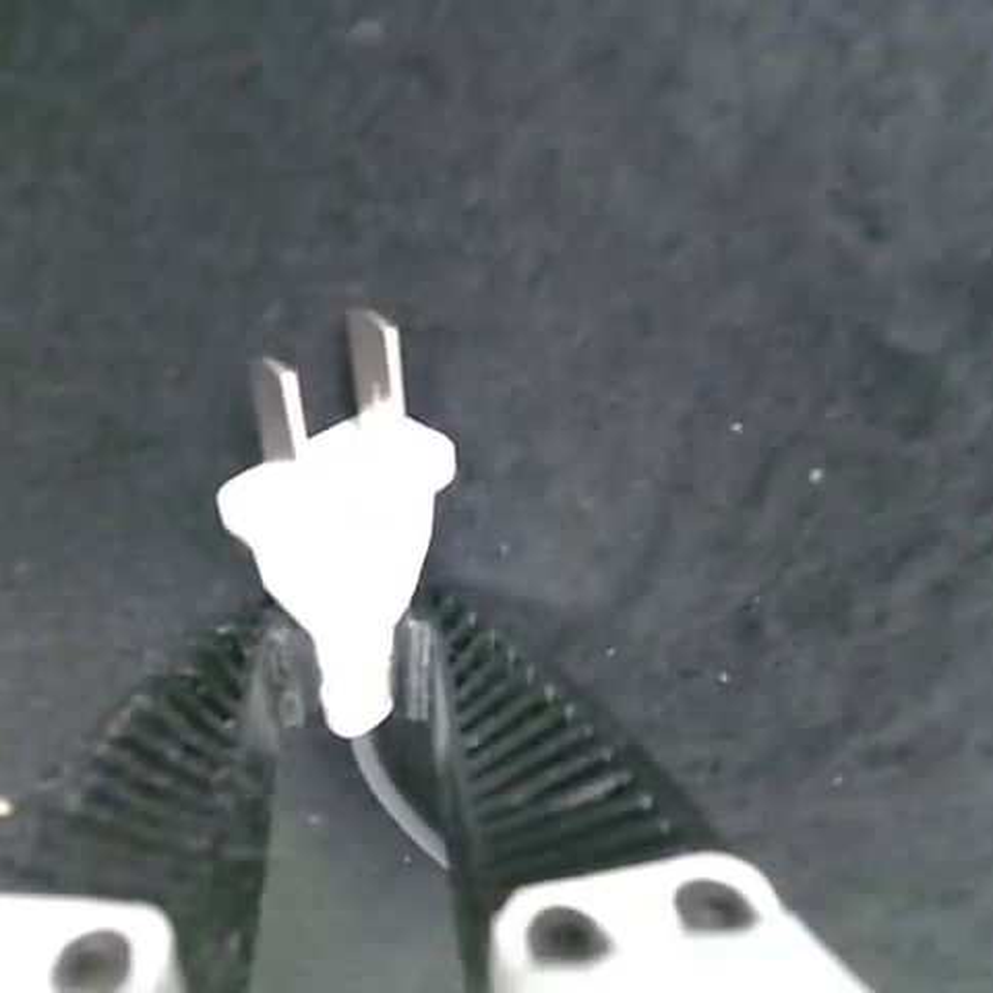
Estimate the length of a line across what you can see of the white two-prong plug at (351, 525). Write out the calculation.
Physical span ≈ 2.5 cm
Endpoints: (260, 573), (456, 470)
Apparent span = √((456 - 260)² + (573 - 470)²) = 221 px
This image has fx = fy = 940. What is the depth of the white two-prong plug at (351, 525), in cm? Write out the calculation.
Depth = focal length · physical span / apparent span = 940 · 2.5 / 221 = 10.6 cm
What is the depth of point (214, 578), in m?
0.116
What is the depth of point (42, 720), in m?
0.129
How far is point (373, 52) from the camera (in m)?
0.088
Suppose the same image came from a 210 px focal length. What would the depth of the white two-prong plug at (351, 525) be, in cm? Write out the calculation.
Depth = focal length · physical span / apparent span = 210 · 2.5 / 221 = 2.4 cm
